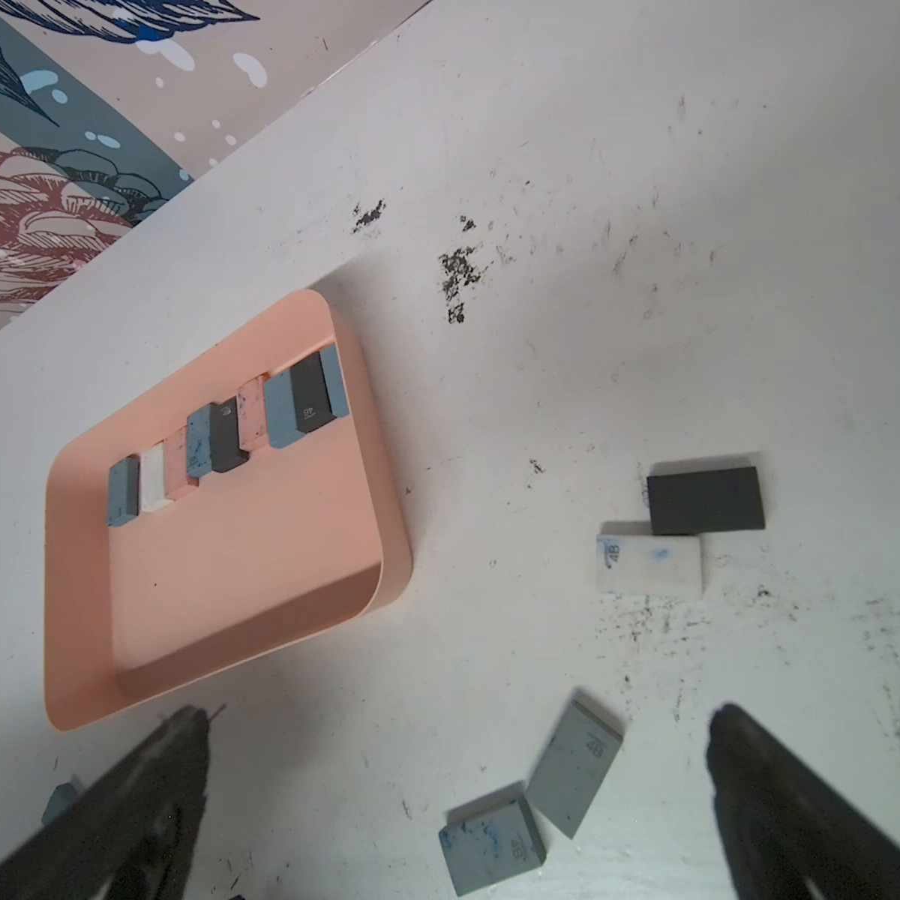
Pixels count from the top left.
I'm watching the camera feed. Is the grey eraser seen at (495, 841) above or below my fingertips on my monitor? In the shot, the grey eraser seen at (495, 841) is below the fingertips.
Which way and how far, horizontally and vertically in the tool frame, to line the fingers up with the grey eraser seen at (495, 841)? The in-plane displacement from the gripper axis to the grey eraser seen at (495, 841) amounts to 1.5 centimeters to the right and 16.3 centimeters down.
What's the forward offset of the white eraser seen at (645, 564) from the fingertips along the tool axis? Looks like 11.8 centimeters.
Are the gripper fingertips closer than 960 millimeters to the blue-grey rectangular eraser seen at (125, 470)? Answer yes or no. Yes.
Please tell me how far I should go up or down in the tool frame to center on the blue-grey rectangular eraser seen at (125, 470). The up/down move of the end effector in its own frame that lines it up with the blue-grey rectangular eraser seen at (125, 470) is 10.4 centimeters down.
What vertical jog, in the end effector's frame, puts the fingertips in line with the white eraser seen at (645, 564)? In the gripper's own frame, the vertical correction needed to align with the white eraser seen at (645, 564) is 5.7 centimeters down.
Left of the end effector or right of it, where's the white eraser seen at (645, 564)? From what I can see, right.
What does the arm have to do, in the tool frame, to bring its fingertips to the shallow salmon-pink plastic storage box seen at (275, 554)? Move 11.9 centimeters to the left, 11.5 centimeters down and 19.7 centimeters forward.
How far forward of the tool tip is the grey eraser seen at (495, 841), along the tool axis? 6.7 centimeters or so.
